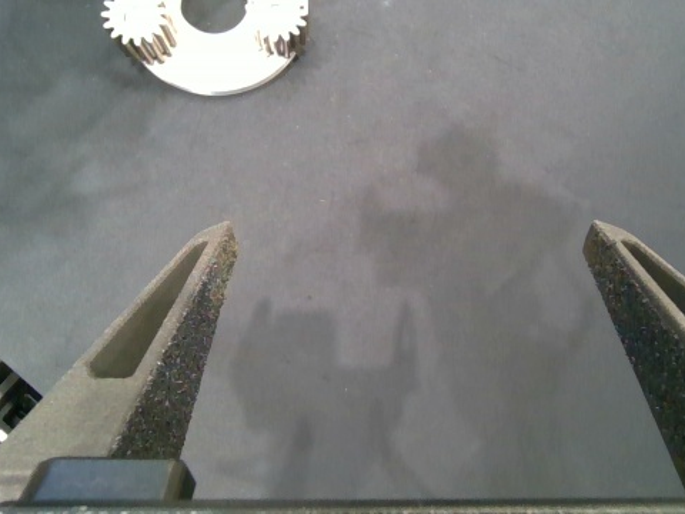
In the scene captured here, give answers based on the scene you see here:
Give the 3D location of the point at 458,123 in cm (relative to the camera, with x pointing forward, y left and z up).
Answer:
(35.6, -9.1, 10.4)

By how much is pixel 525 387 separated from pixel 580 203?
0.150 metres

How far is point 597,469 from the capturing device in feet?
1.103

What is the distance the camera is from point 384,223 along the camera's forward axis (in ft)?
1.132

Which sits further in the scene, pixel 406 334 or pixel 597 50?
pixel 597 50

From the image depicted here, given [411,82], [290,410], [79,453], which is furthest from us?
[411,82]

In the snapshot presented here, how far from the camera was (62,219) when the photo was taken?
0.332m

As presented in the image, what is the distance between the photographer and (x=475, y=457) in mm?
332

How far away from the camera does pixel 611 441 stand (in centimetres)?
33.9

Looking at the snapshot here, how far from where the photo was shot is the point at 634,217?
0.358 meters

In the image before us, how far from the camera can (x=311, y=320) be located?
1.099ft

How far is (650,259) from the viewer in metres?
0.104

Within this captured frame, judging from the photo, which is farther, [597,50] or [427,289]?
[597,50]

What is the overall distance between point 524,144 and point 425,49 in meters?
0.108

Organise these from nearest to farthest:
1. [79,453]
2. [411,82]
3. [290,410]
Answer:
[79,453]
[290,410]
[411,82]

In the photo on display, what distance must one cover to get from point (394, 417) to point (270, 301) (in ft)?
0.400

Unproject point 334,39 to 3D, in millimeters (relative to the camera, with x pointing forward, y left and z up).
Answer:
(357, 6, 168)

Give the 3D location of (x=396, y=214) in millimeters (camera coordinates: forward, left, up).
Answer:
(346, -41, 32)

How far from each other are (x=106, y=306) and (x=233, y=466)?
141 millimetres

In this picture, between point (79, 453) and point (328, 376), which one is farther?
point (328, 376)

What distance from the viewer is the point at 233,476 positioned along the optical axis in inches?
12.64

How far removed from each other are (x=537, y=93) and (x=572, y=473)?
29.5 centimetres

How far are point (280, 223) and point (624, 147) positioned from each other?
0.283m
